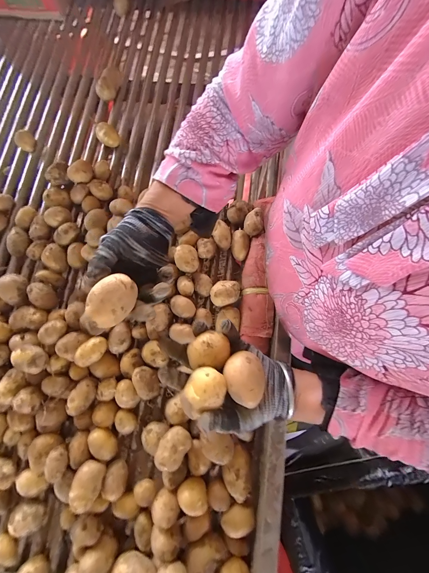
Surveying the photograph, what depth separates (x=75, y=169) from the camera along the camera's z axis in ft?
1.494

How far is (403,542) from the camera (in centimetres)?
56.6

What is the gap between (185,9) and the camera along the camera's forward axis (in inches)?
23.88

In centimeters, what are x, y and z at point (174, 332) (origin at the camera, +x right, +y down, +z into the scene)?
(-6.7, 7.7, 39.0)

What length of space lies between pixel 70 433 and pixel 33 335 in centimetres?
18.2

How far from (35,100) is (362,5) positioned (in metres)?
0.714

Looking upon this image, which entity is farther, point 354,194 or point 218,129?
point 218,129

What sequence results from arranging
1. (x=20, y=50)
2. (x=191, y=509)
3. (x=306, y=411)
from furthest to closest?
(x=20, y=50) > (x=191, y=509) > (x=306, y=411)

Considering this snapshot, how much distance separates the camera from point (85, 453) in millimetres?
366

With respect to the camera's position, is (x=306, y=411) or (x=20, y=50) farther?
(x=20, y=50)

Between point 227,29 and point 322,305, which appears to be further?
point 227,29

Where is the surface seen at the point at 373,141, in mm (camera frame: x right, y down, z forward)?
(101, -91, 148)

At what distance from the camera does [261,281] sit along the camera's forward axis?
40.8cm

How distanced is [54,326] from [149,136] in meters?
0.447

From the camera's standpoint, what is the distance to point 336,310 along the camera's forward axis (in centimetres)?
21.0

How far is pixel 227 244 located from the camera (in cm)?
43.2

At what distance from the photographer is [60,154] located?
0.545 metres

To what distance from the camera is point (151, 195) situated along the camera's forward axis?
0.979ft

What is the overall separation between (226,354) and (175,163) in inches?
9.43

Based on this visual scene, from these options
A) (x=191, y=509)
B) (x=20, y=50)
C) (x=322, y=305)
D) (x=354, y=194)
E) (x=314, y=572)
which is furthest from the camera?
(x=20, y=50)

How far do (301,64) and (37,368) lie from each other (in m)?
0.509

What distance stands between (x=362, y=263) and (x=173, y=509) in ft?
1.353

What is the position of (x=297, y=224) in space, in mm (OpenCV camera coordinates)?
(79, -60, 225)
